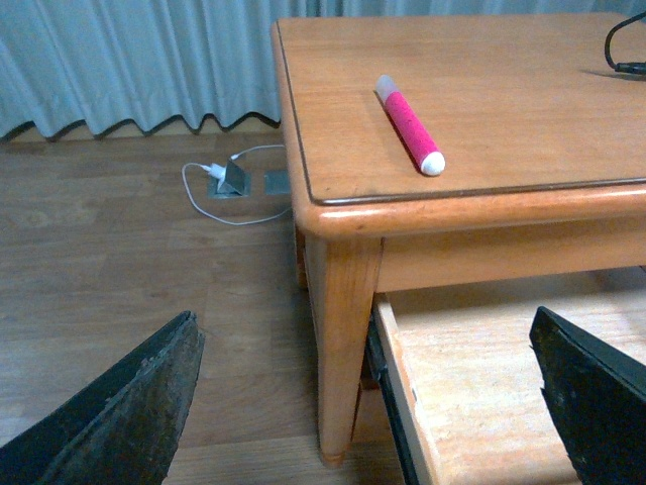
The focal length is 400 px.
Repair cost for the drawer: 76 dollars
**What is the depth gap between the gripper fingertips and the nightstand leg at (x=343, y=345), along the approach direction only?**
0.181 meters

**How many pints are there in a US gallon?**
There are 8 pints in a US gallon.

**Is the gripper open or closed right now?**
The gripper is open.

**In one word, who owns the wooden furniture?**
Unknown

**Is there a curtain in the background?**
Yes, there is.

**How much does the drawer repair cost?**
The drawer repair costs 76 dollars.

